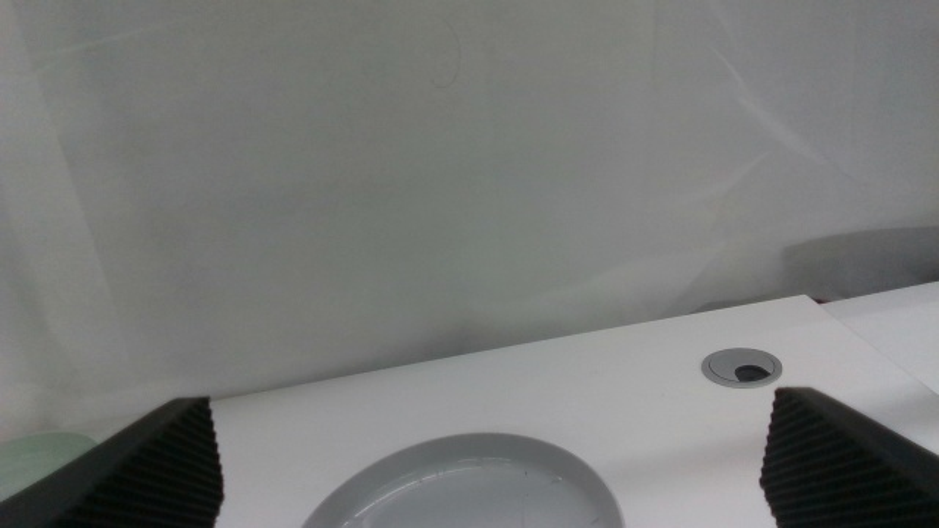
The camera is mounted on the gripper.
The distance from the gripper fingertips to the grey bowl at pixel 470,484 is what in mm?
Distance from the claw tips to the grey bowl at pixel 470,484 is estimated at 326mm.
